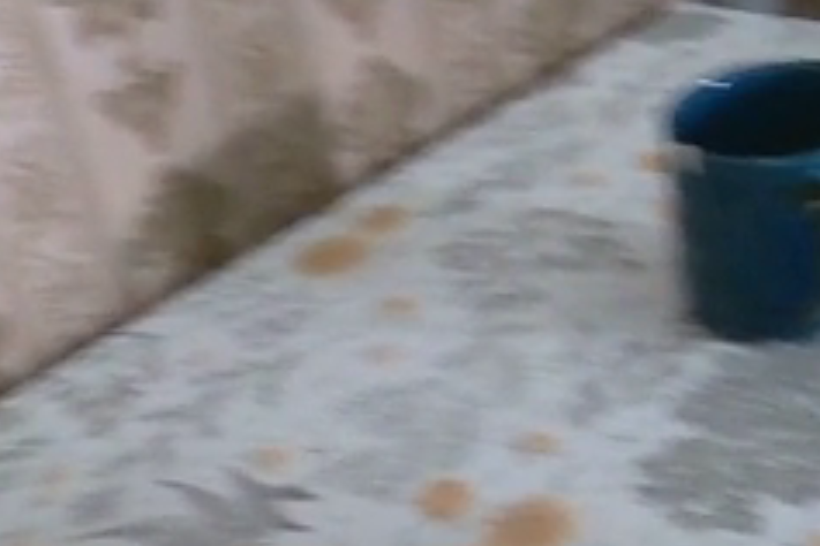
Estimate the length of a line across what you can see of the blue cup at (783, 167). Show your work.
Real span ≈ 11.5 cm
Opposite edges: (783, 63), (783, 336)
Span in the image = 336 − 63 = 273 px
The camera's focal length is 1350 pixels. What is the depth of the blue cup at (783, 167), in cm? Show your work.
Distance from the camera = focal length × real span / span in the image = 1350 × 11.5 / 273 = 56.9 cm
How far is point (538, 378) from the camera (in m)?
0.561
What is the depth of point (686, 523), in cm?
47.2
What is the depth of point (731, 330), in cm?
54.8
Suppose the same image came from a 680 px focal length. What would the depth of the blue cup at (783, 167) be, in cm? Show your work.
Distance from the camera = focal length × real span / span in the image = 680 × 11.5 / 273 = 28.6 cm
